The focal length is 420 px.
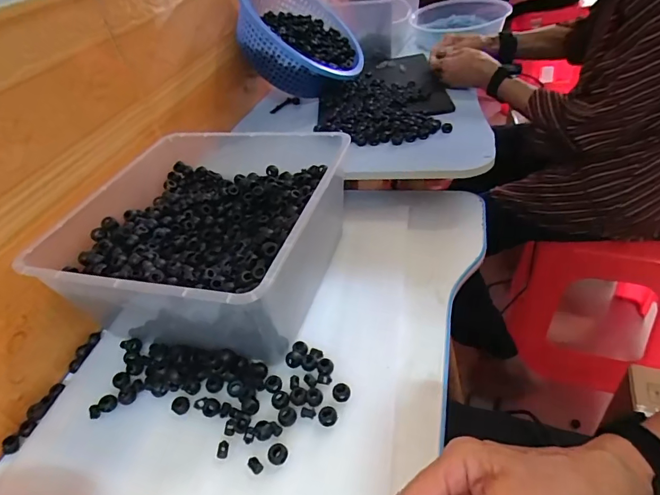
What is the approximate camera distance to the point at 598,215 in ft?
2.370

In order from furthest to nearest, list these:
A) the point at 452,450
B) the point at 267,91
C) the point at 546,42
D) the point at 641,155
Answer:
the point at 267,91
the point at 546,42
the point at 641,155
the point at 452,450

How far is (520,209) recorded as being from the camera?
80.3 centimetres

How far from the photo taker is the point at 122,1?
0.582 meters

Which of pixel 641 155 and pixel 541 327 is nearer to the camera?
pixel 641 155

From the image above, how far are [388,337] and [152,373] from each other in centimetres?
26.8

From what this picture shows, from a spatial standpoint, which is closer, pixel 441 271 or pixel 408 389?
pixel 408 389

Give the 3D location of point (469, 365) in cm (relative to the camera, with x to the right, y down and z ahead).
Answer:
(33.1, 28.0, 99.2)

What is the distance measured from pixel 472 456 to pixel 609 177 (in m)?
0.621

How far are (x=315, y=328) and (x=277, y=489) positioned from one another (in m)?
0.171

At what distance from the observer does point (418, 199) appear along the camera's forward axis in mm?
675

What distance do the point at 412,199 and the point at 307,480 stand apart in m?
0.444

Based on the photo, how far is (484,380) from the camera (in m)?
1.000

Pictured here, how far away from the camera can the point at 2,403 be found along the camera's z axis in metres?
0.455

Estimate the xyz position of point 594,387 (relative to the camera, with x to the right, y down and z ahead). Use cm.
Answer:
(59.5, 31.6, 93.8)

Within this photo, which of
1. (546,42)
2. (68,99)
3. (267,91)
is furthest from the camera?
(267,91)

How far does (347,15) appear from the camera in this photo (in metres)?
1.072

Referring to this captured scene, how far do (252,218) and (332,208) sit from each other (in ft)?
0.432

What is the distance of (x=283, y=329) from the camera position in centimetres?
48.1

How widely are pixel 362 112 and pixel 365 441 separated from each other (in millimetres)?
571

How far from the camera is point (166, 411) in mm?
441

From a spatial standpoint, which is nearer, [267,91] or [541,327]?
[541,327]

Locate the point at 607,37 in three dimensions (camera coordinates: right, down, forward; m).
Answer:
(0.397, -0.300, 0.593)
